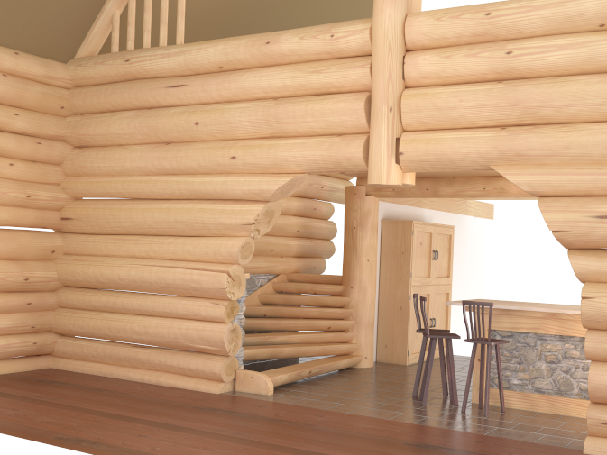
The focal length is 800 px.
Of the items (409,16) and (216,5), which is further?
(216,5)

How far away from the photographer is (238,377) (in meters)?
10.2

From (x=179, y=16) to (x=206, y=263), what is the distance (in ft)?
10.9

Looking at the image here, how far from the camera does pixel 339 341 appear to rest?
494 inches

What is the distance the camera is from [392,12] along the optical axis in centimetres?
884

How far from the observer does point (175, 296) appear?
10.6 meters

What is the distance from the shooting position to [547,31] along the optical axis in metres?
8.08

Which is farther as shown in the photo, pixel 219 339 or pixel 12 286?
pixel 12 286

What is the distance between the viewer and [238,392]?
1010 centimetres

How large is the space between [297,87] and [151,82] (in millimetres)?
2377

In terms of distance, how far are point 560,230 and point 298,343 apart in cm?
534

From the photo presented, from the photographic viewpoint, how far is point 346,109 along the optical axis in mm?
9148

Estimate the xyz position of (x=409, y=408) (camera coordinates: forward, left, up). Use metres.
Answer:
(9.39, -1.25, -2.16)

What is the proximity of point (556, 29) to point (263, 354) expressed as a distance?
18.5ft

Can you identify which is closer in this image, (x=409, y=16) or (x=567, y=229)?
(x=567, y=229)

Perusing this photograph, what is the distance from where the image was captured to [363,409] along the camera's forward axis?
30.3ft

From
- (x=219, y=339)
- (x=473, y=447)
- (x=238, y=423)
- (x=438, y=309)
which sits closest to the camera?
(x=473, y=447)

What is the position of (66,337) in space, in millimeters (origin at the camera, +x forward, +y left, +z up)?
(11648, 3439, -1600)

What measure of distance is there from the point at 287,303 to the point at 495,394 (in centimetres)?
412

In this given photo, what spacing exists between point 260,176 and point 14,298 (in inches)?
156

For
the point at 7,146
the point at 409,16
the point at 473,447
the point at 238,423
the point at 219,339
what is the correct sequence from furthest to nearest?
the point at 7,146
the point at 219,339
the point at 409,16
the point at 238,423
the point at 473,447

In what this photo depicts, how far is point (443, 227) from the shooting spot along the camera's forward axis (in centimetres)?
1424

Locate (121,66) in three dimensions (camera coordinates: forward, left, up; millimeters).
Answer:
(11163, 2492, 2205)
